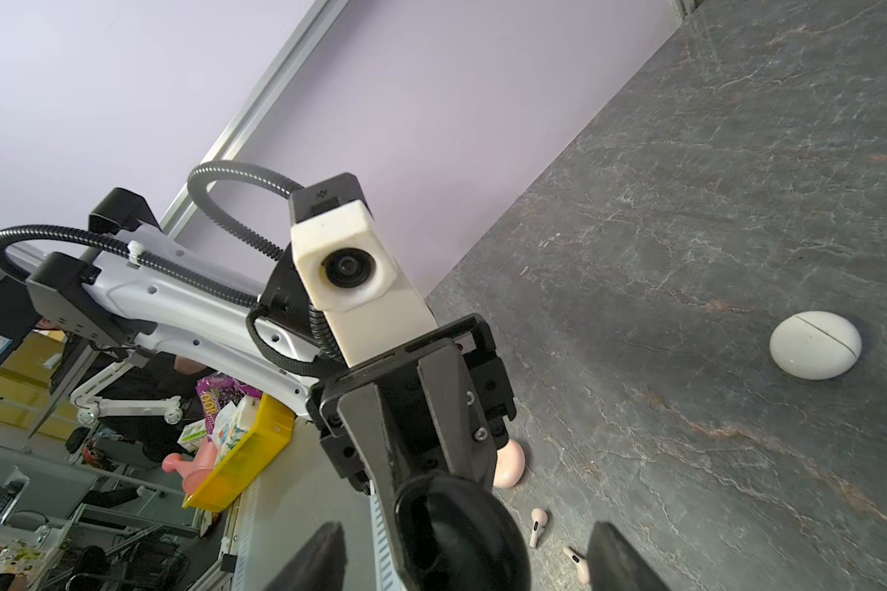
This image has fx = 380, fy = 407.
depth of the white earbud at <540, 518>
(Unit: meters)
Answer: 0.362m
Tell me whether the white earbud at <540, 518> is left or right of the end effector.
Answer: right
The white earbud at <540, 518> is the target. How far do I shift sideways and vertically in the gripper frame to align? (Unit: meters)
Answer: 0.073m right, 0.222m down
